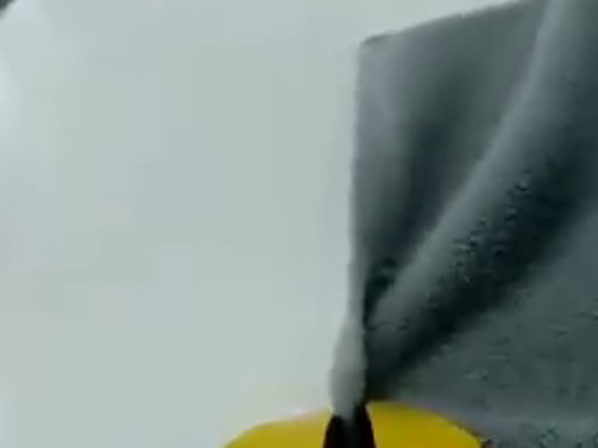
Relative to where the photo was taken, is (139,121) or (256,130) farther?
(139,121)

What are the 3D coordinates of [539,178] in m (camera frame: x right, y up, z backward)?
(0.074, 0.014, -0.129)

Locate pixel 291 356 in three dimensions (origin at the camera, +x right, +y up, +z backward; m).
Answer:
(-0.003, -0.041, -0.140)

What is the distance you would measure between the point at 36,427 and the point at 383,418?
147 millimetres

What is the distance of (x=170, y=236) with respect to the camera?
0.622 ft

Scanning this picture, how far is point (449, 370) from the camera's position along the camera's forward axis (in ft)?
0.391

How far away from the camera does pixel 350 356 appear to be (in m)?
0.129

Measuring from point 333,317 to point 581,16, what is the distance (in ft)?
0.493

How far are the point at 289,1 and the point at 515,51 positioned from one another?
0.166 m

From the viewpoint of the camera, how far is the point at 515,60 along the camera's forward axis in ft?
0.549

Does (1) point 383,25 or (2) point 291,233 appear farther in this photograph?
(1) point 383,25

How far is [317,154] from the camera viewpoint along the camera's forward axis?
0.186 meters

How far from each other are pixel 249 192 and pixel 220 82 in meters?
0.092

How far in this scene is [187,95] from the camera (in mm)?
252

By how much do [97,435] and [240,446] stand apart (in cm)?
8.8

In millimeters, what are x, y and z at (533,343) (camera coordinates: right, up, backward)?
(63, -33, -113)

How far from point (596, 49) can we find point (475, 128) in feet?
0.199

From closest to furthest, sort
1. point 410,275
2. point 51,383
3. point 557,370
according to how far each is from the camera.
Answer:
point 557,370
point 410,275
point 51,383

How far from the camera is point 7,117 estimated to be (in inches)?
14.40

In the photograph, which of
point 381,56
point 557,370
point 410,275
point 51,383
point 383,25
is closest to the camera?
point 557,370

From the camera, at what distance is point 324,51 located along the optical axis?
0.754 feet

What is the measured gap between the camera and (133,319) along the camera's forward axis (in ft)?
0.563

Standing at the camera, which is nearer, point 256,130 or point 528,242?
point 528,242
